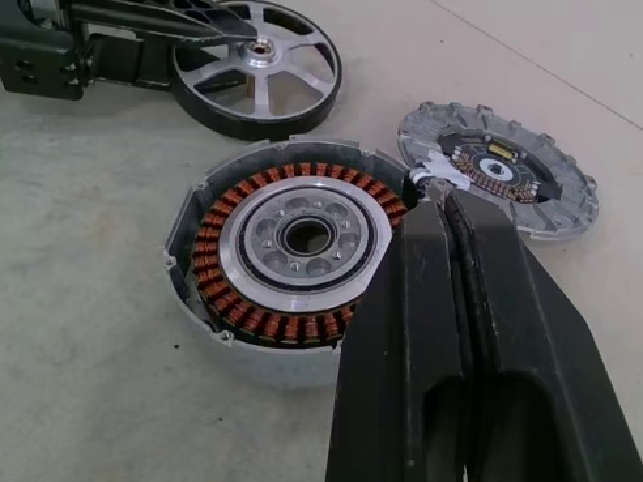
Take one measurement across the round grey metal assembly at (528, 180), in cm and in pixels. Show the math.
Real span ≈ 8.8 cm
Edge pixels: (402, 124), (597, 211)
Span in the image = √((597 − 402)² + (211 − 124)²) = 214 px
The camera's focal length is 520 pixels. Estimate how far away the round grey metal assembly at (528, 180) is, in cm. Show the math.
Depth = focal length × real span ÷ span in the image = 520 × 8.8 ÷ 214 = 21.4 cm
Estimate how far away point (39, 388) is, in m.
0.16
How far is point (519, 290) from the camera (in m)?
0.07
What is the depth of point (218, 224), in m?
0.18
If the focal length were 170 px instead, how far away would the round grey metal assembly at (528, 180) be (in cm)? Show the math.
Depth = focal length × real span ÷ span in the image = 170 × 8.8 ÷ 214 = 7.0 cm
